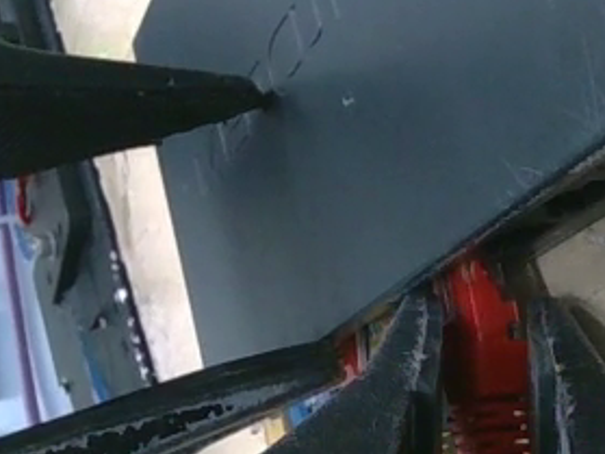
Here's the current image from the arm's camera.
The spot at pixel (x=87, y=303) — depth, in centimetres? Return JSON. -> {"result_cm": 43.2}
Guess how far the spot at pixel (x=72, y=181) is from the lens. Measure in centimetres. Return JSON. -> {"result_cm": 42.9}
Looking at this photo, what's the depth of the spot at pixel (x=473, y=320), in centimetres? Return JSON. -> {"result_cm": 13.5}
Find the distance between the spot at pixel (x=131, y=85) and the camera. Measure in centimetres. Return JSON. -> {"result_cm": 16.0}
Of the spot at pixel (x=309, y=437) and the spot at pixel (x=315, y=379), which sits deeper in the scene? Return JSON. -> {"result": "spot at pixel (x=315, y=379)"}
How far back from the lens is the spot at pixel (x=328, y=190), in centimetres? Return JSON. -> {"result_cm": 15.7}
